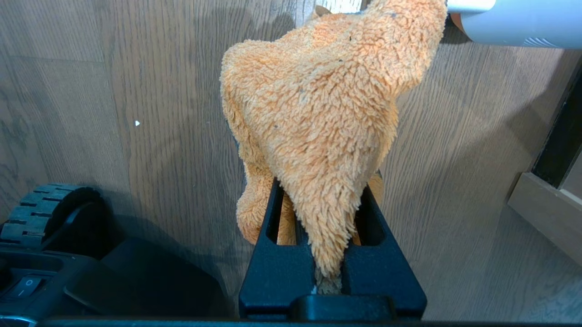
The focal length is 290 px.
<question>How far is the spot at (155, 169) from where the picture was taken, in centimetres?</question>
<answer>It's roughly 44.1 centimetres from the lens.</answer>
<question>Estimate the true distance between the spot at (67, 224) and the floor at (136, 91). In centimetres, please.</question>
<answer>19.6 centimetres</answer>
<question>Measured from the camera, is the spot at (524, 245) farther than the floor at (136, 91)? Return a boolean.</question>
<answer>true</answer>
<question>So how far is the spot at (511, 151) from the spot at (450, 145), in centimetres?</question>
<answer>Just about 8.4 centimetres.</answer>
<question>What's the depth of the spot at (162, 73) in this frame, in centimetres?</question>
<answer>Depth: 37.2 centimetres.</answer>
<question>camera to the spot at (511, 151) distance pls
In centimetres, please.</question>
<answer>40.6 centimetres from the camera.</answer>
